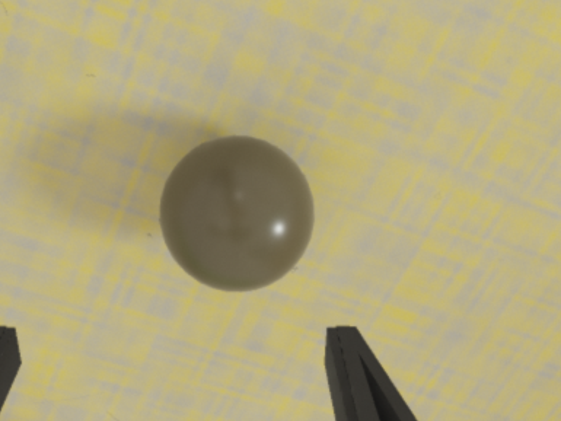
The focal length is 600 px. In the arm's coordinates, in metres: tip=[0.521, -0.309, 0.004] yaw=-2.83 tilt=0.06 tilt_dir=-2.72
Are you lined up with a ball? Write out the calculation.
Ball: at (236, 213)
Spot straight below the gripper: (176, 208)
Error right in the image ≈ 0.013 m
Error up in the image ≈ 0.002 m
Image right, in the arm's axes = (cos(yaw), sin(yaw)) = (cos(-2.83), sin(-2.83)) = (-0.952, -0.307)
Image up, in the arm's axes = (-sin(yaw), cos(yaw)) = (0.307, -0.952)
Move = error right · image right + error up · image up = 0.013 · (-0.952, -0.307) + 0.002 · (0.307, -0.952) = (-0.012, -0.006) m
Target = tip + move = (0.521, -0.309) + (-0.012, -0.006) = (0.509, -0.315) m
Length of the move = √((-0.012)² + (-0.006)²) = 0.013 m
Lined up (within 0.02 m)? 0.013 < 0.02, so yes
